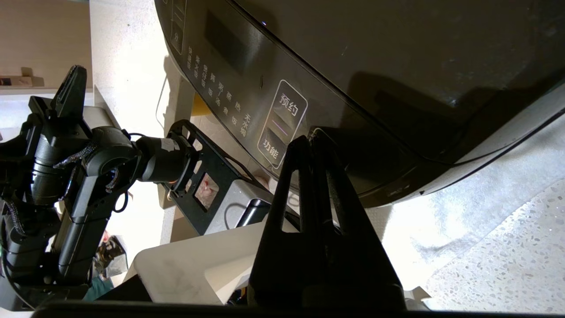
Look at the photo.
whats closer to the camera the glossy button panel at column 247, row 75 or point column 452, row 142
Point column 452, row 142.
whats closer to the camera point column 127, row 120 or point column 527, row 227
Point column 527, row 227.
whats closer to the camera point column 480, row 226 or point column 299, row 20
Point column 299, row 20.
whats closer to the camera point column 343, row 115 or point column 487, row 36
Point column 487, row 36.
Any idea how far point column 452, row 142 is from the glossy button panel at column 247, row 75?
9.4cm.
